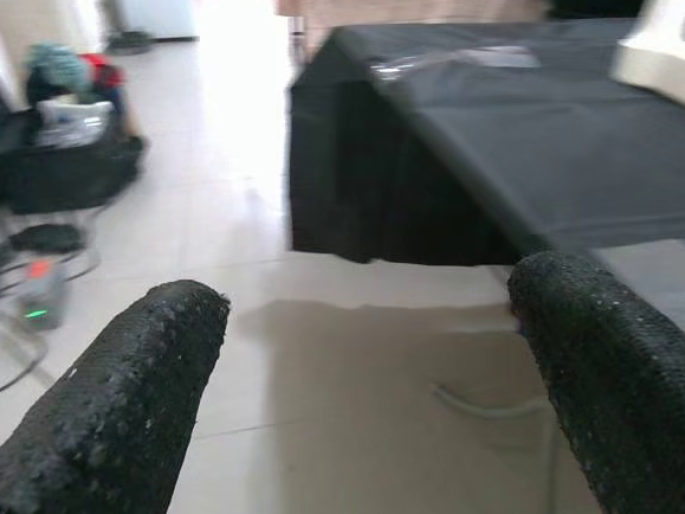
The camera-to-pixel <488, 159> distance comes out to 34.2 cm.
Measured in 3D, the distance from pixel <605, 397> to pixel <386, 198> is 76.1 cm.
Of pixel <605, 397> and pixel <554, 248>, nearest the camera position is pixel <605, 397>.
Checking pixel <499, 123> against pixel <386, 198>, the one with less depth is pixel <499, 123>.
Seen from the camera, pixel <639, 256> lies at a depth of 24.9 cm.
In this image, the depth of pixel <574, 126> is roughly 39.1 cm.
